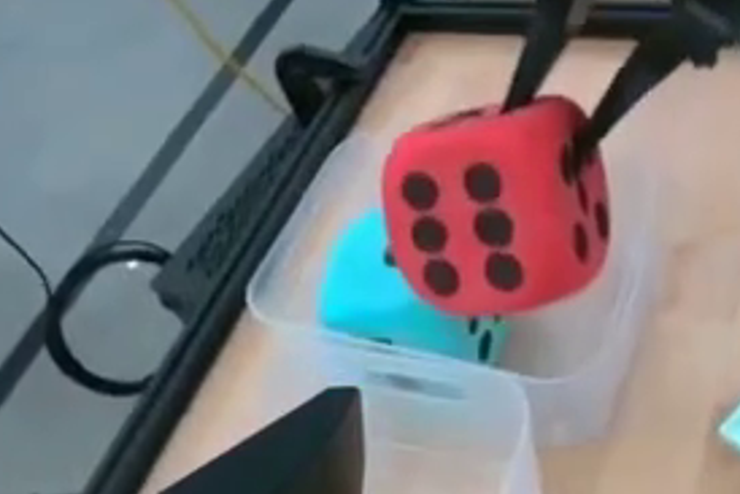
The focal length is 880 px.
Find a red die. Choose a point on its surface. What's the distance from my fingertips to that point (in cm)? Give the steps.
Where the fingertips would meet: pixel (566, 415), depth ~ 11.0 cm
Red die: pixel (492, 206), depth ~ 34.4 cm
Ahead = object depth - fingertip depth = 34.4 - 11.0 = 23.4 cm
Right of the fingertips ~ -0.7 cm
Down from the fingertips ~ -4.1 cm
Distance = sqrt(ahead**2 + right**2 + down**2) = sqrt(23.4**2 + (-0.7)**2 + (-4.1)**2) = 23.8 cm
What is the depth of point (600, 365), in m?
0.416
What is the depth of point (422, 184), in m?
0.350
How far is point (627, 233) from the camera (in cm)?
52.5
